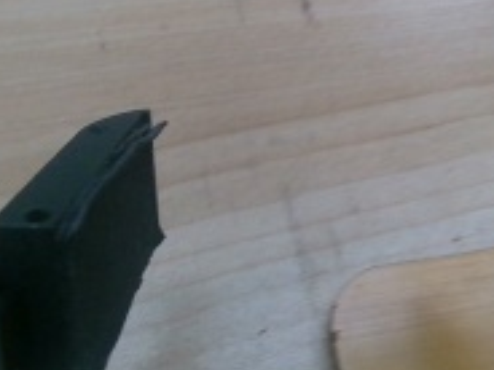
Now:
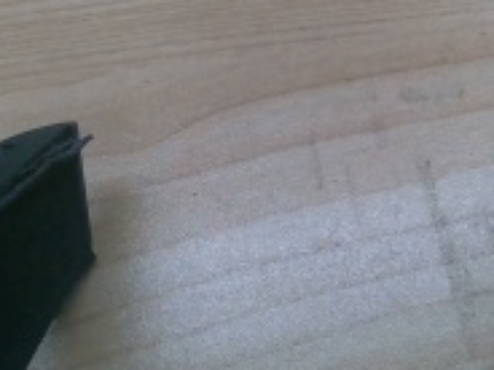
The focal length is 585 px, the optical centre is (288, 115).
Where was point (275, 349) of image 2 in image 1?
[175, 319]
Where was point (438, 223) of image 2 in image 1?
[293, 228]
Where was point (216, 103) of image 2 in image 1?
hidden
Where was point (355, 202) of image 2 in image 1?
[235, 216]
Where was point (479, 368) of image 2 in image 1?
[318, 323]
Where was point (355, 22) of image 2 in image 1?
[238, 90]
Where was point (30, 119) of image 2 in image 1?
out of view
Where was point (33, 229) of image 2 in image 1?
on the gripper
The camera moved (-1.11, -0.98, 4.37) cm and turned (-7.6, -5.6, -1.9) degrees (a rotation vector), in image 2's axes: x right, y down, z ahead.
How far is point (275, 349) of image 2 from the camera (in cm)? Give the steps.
In image 1: (175, 319)
Lens distortion: small
Corrected for the turn = (175, 319) rotated by (7.6, 5.6, 1.9) degrees = (231, 230)
Shift in y = 230 - 349 = -119 px
Pixels from centre = 230 - 115 = 115 px
Depth = (focal length · move down - pixels from centre · move ahead) / shift = (585 · (-0.98) - 115 · 4.37) / (-119) = (-573.3 - 502.55) / (-119) = -1075.85 / (-119) = 9.0 cm
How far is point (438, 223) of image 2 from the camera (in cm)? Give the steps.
In image 1: (293, 228)
Lens distortion: small
Corrected for the turn = (293, 228) rotated by (7.6, 5.6, 1.9) degrees = (347, 150)
Shift in x = 347 - 438 = -91 px
Pixels from centre = 347 - 288 = 59 px
Depth = (focal length · move right - pixels from centre · move ahead) / shift = (585 · (-1.11) - 59 · 4.37) / (-91) = (-649.35 - 257.83) / (-91) = -907.18 / (-91) = 10.0 cm
